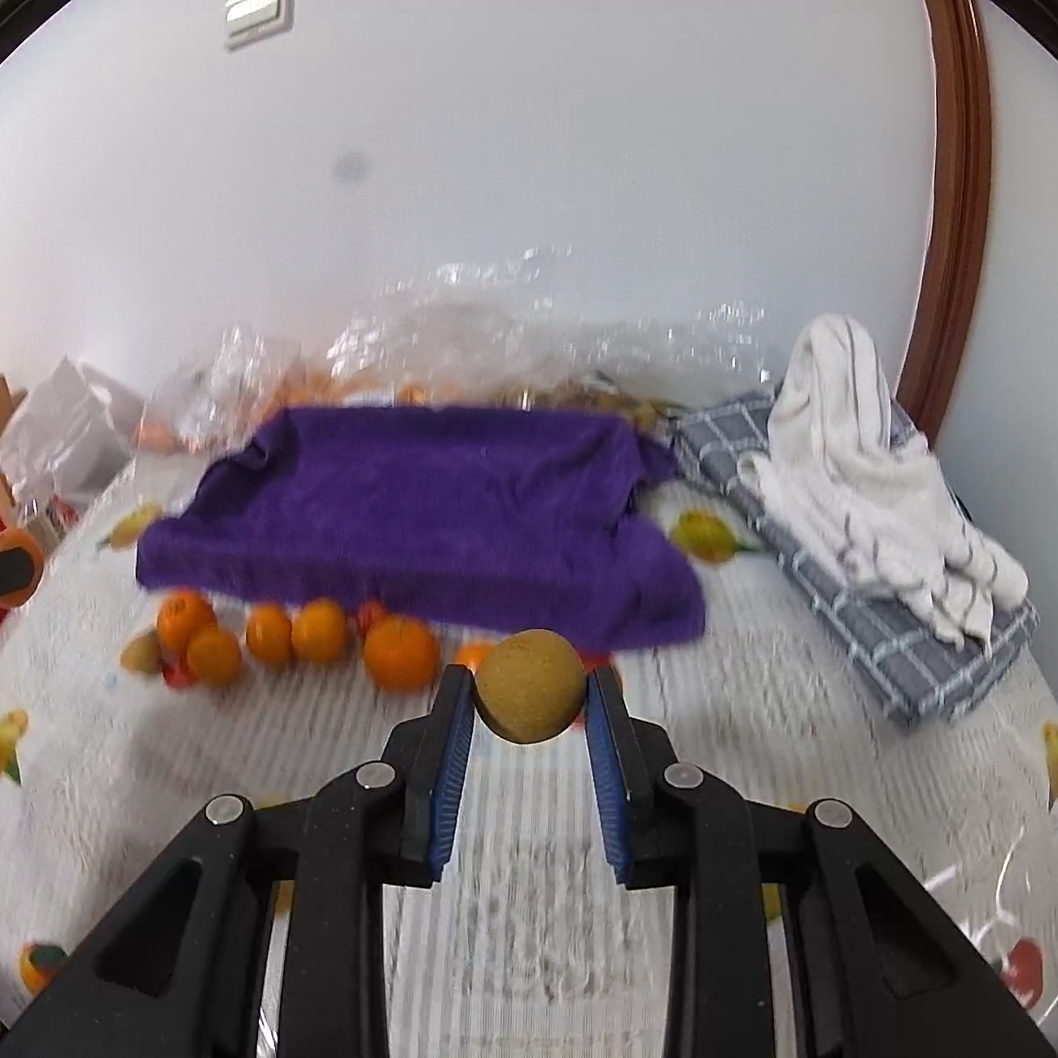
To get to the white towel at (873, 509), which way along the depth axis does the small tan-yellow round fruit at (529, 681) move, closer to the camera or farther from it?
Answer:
farther
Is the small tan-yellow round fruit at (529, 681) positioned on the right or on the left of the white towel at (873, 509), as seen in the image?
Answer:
left
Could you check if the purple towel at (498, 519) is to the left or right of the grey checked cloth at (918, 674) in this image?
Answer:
left
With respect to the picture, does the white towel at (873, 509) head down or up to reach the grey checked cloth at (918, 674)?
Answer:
down
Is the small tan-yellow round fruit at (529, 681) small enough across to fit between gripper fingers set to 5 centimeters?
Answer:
Yes
